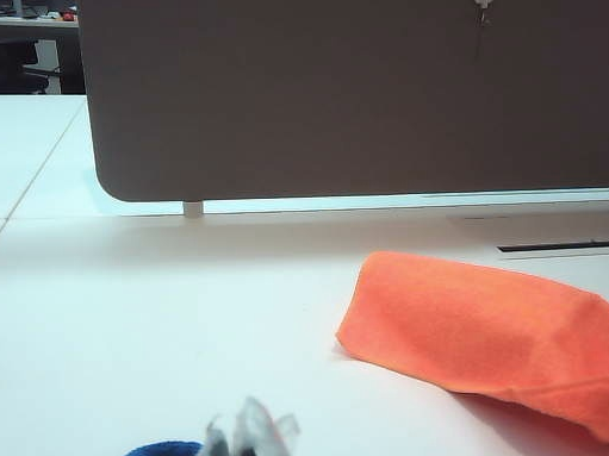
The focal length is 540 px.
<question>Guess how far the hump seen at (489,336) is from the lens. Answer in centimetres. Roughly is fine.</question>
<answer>roughly 35 centimetres</answer>
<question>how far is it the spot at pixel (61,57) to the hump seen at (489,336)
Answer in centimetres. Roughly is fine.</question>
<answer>roughly 385 centimetres</answer>
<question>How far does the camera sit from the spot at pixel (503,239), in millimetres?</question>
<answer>roughly 613 millimetres</answer>
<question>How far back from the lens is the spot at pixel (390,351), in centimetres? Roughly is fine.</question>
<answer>roughly 39 centimetres</answer>
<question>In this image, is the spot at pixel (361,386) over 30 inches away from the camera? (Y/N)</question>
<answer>N</answer>
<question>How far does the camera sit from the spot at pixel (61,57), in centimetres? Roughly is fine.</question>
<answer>roughly 357 centimetres</answer>
